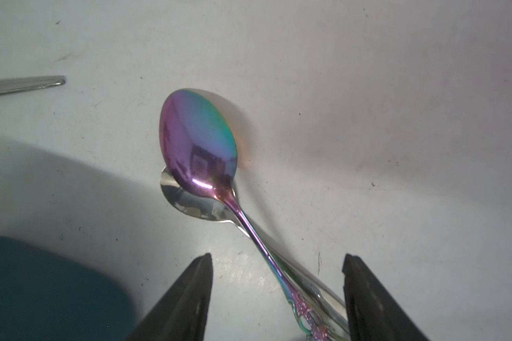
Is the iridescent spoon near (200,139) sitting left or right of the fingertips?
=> To line up with the iridescent spoon near (200,139), the gripper must shift left.
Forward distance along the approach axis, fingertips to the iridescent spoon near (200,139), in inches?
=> Looking down the gripper's axis, the fingertips are behind the iridescent spoon near (200,139) by 2.1 in.
